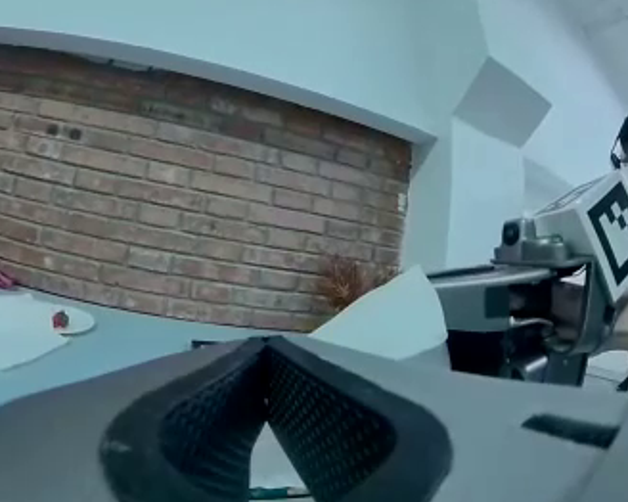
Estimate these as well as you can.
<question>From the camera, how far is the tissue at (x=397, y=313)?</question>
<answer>0.173 metres</answer>
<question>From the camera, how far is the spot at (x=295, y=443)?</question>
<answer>0.093 metres</answer>
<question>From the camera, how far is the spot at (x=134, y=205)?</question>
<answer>0.659 metres</answer>
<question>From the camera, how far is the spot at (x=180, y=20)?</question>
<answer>0.534 metres</answer>
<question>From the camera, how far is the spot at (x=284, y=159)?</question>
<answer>0.819 metres</answer>
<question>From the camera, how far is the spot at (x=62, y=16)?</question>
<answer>0.402 metres</answer>
